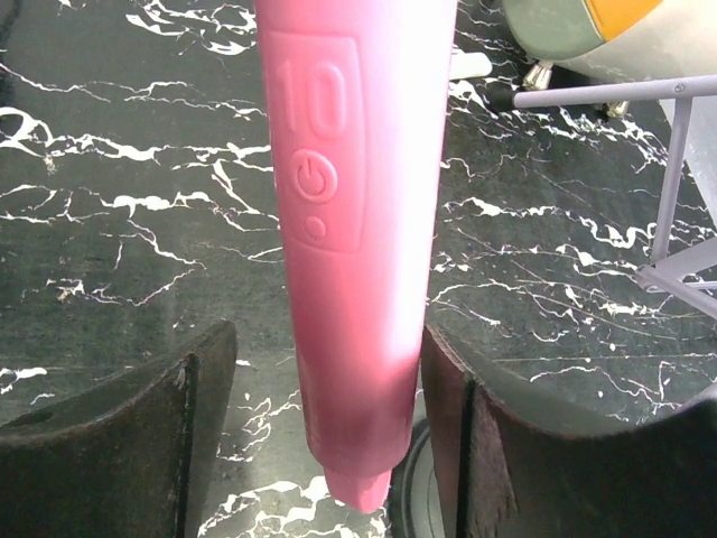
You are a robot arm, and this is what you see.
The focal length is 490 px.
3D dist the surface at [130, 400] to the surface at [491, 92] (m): 0.462
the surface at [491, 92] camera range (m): 0.468
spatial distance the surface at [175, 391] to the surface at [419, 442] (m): 0.214
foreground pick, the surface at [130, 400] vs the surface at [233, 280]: surface at [130, 400]
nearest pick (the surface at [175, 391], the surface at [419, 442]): surface at [175, 391]
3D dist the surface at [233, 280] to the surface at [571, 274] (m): 0.289
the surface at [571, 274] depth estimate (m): 0.416
